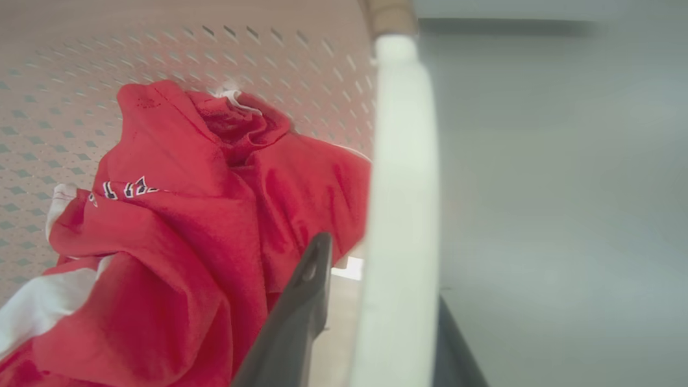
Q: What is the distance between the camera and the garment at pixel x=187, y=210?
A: approximately 5.9 inches
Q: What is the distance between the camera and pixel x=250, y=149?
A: approximately 6.3 inches
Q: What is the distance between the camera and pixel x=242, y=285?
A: approximately 6.0 inches
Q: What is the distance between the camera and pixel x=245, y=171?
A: approximately 6.3 inches
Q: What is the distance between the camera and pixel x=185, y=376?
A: approximately 5.1 inches
